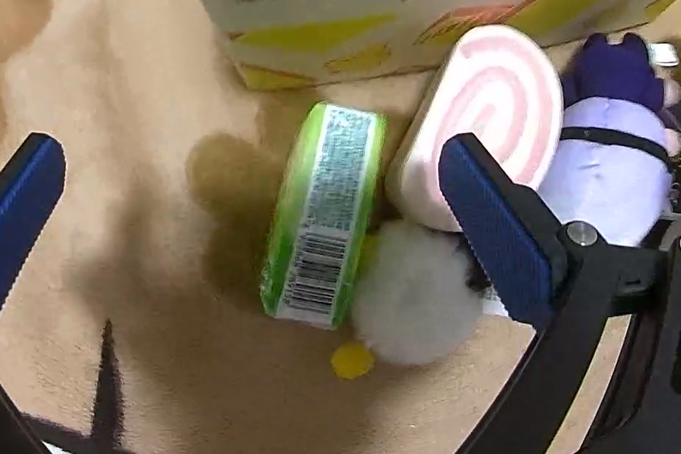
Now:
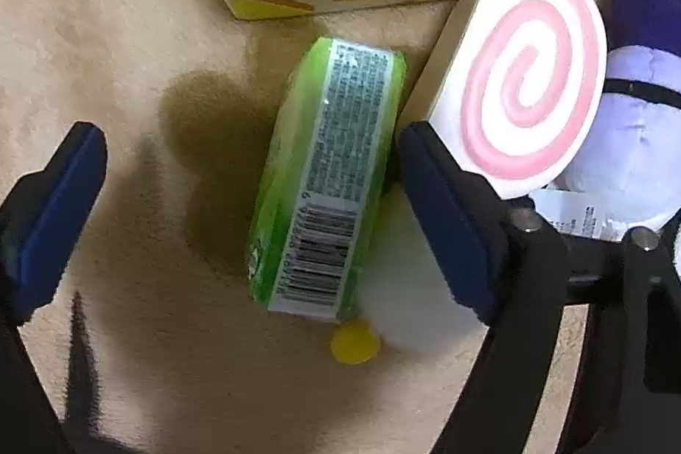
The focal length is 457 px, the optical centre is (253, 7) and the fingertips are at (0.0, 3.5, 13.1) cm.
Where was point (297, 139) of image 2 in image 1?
[299, 184]
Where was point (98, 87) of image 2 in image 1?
[131, 145]
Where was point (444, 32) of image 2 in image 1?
[426, 96]
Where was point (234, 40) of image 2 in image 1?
[249, 107]
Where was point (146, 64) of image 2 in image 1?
[173, 127]
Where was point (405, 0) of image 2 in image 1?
[393, 71]
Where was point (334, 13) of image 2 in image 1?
[333, 83]
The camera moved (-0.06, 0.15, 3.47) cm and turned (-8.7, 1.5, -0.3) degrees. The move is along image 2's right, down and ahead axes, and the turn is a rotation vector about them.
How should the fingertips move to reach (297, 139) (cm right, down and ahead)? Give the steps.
Match in image 1: (299, 184)
Lens distortion: too large to triangulate
Depth by eye ≈ 11.3 cm
Right of the camera = (x − centre x) × depth ÷ focal length = (297 − 253) × 11.3 ÷ 457 = 1.1 cm
Down from the camera = (y − centre y) × depth ÷ focal length = (139 − 7) × 11.3 ÷ 457 = 3.3 cm
Offset = (right, down, depth) − fingertips = (1.1, 3.3, 11.3) − (0.0, 3.5, 13.1) = (1.1, -0.2, -1.8) cm
If I closed now, would that point be between the fingertips? yes
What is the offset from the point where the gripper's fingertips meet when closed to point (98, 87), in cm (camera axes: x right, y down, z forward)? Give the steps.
Match in image 1: (131, 145)
Lens distortion: small
Corrected for the turn = (131, 145) rotated by (8.7, -1.5, 0.3) degrees = (122, 72)
Shift in x = 122 − 98 = 24 px
Pixels from centre = 122 − 253 = -131 px
Depth = (focal length × move right − pixels from centre × move ahead) ÷ shift = (457 × (-0.06) − (-131) × 3.47) ÷ 24 = (-27.42 − (-454.57)) ÷ 24 = 427.15 ÷ 24 = 17.8 cm
Right of the camera ≈ -6.4 cm
Down from the camera ≈ 3.3 cm
Offset = (right, down, depth) − fingertips = (-6.4, 3.3, 17.8) − (0.0, 3.5, 13.1) = (-6.4, -0.2, 4.7) cm
If I closed now, would that point be between the fingertips? no
